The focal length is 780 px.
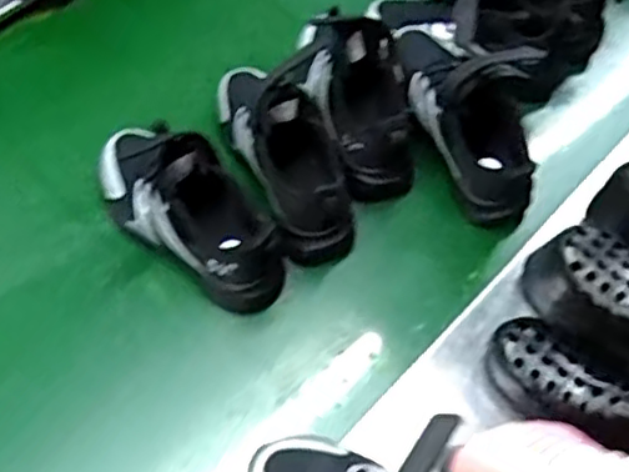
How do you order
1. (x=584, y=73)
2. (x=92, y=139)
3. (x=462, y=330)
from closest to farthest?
(x=462, y=330), (x=92, y=139), (x=584, y=73)

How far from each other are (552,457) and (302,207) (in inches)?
12.16

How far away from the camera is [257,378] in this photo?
2.145 feet

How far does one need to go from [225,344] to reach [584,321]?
0.973 feet

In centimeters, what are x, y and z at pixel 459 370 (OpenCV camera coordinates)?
(12.2, 11.3, 65.5)

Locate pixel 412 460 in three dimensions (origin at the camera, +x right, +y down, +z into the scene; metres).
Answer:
(0.063, 0.145, 0.503)

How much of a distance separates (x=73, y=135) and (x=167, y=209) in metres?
0.203

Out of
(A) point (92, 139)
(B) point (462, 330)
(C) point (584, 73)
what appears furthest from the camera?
(C) point (584, 73)

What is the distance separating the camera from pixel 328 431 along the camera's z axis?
63.6cm

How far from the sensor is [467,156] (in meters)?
0.704

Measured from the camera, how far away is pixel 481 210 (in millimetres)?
727

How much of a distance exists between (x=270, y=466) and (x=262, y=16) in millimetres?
532

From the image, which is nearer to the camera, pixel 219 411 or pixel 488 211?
pixel 219 411

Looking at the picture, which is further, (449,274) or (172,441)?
(449,274)

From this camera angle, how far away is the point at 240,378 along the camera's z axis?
2.157ft

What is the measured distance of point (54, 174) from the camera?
77.5 centimetres

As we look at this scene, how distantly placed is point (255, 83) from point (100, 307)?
26.5 cm

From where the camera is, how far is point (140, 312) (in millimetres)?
683

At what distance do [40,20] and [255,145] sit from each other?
0.323 meters

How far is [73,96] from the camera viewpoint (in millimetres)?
819

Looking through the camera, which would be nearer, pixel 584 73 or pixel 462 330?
pixel 462 330

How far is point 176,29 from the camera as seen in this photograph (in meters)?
0.852

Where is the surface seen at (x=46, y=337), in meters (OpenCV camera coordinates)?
(-0.238, 0.090, 0.683)
